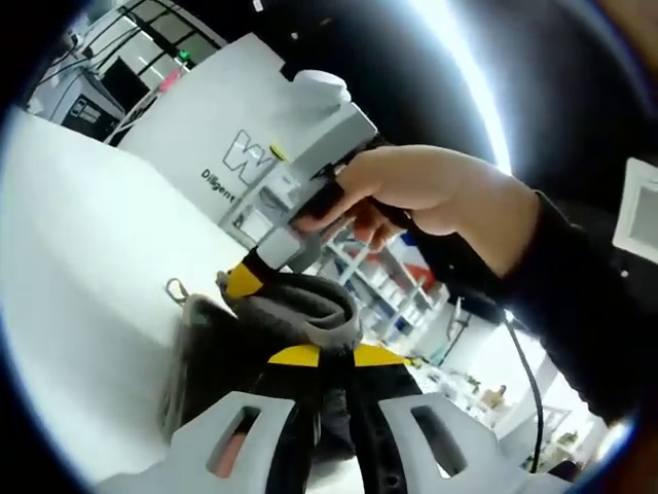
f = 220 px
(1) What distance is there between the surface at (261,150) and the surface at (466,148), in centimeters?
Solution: 252.6 cm
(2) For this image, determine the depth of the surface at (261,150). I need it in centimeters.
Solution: 251.2 cm
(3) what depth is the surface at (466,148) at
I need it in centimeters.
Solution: 202.3 cm
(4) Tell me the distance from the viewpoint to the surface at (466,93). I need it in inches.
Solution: 57.8 in
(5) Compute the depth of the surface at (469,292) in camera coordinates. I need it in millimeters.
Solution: 4541 mm
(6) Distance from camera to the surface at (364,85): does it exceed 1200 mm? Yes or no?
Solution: yes
